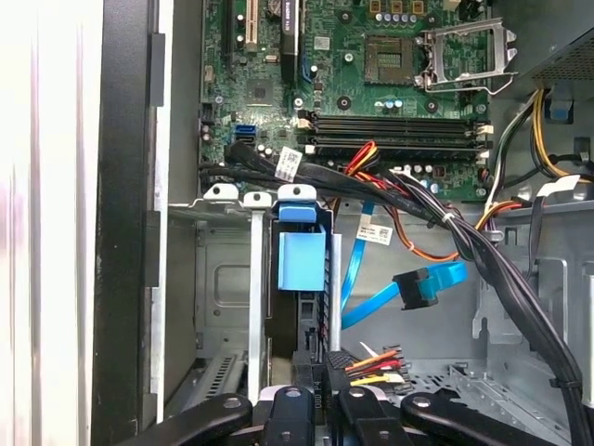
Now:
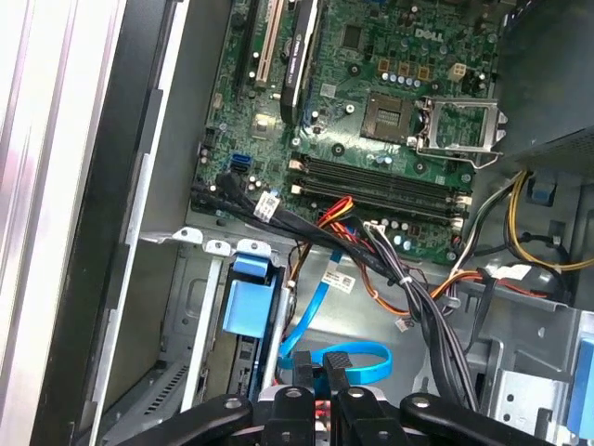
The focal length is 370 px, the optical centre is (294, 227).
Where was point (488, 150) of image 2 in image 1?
[501, 73]
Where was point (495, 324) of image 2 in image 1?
[550, 245]
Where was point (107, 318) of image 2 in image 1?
[149, 298]
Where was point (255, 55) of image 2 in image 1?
[240, 17]
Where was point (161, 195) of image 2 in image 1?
[175, 169]
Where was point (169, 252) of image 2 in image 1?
[188, 239]
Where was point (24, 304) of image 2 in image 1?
[43, 327]
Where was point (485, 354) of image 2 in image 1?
[536, 285]
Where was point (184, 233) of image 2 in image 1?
[216, 191]
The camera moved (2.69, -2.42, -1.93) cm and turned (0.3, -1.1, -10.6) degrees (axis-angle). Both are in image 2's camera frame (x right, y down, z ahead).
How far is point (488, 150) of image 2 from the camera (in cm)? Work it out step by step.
Same point in image 1: (501, 73)
Lens distortion: small
Corrected for the turn = (501, 73) rotated by (-0.3, 1.1, 10.6) degrees = (535, 115)
Parallax in x = 535 - 488 = 47 px
Pixels from centre = 535 - 294 = 241 px
Depth = (focal length * move right - pixels from centre * move ahead) / parallax = (370 * 2.69 - 241 * (-1.93)) / 47 = (995.3 - (-465.13)) / 47 = 1460.43 / 47 = 31.1 cm
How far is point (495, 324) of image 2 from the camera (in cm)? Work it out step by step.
Same point in image 1: (550, 245)
Lens distortion: small
Corrected for the turn = (550, 245) rotated by (-0.3, 1.1, 10.6) degrees = (553, 295)
Parallax in x = 553 - 495 = 58 px
Pixels from centre = 553 - 294 = 259 px
Depth = (focal length * move right - pixels from centre * move ahead) / parallax = (370 * 2.69 - 259 * (-1.93)) / 58 = (995.3 - (-499.87)) / 58 = 1495.17 / 58 = 25.8 cm
